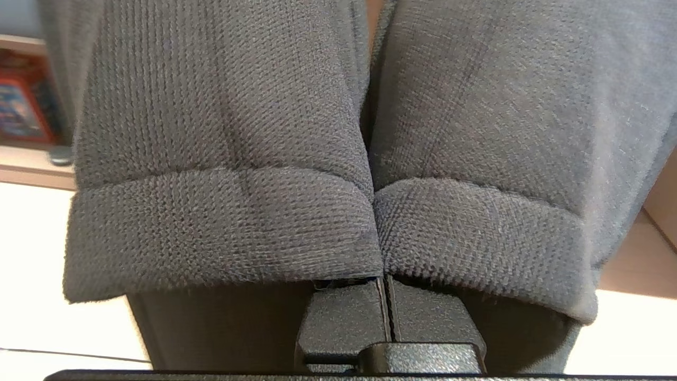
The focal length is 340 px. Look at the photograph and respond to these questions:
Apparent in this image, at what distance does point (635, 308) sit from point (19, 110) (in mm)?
1695

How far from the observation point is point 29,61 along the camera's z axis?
92.9cm

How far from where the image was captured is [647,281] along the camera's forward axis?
0.898 m

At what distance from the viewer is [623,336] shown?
0.784m

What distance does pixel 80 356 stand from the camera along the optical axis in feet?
2.182

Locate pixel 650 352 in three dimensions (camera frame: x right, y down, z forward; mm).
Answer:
(709, 372, 763)

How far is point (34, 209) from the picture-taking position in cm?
90.6

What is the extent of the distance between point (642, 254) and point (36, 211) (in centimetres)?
168.8

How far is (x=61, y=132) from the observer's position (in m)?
1.003

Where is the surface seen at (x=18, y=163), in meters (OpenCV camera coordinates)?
(-0.878, -0.069, 0.921)

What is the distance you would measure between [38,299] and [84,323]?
131mm

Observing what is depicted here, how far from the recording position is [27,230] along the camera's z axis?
0.859 meters

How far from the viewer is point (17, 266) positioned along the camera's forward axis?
789 millimetres
